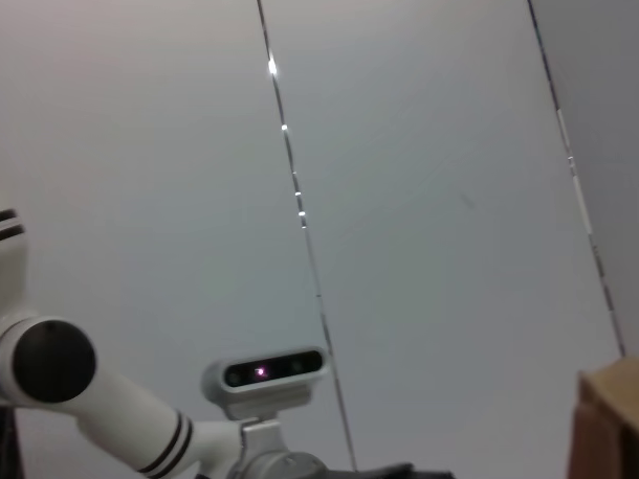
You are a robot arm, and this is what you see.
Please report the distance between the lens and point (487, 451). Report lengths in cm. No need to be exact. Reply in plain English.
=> From the viewpoint of this photo, point (487, 451) is 88 centimetres away.
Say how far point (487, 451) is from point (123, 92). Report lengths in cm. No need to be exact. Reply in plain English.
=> In the real scene, point (487, 451) and point (123, 92) are separated by 71 centimetres, point to point.
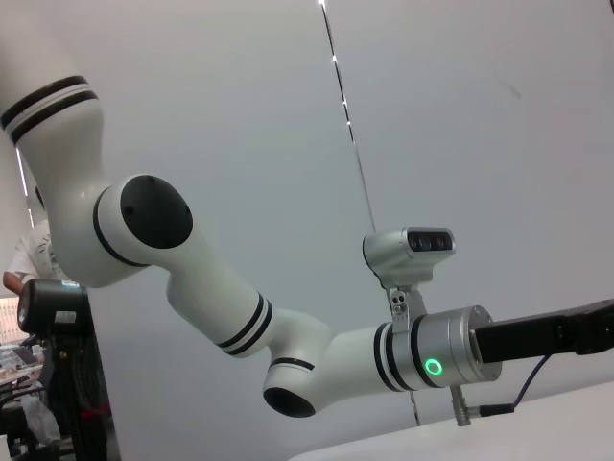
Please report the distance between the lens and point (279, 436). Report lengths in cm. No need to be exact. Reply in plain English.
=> From the viewpoint of this photo, point (279, 436) is 83 centimetres away.
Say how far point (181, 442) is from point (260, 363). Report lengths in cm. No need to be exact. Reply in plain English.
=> In the real scene, point (181, 442) and point (260, 363) are separated by 15 centimetres, point to point.
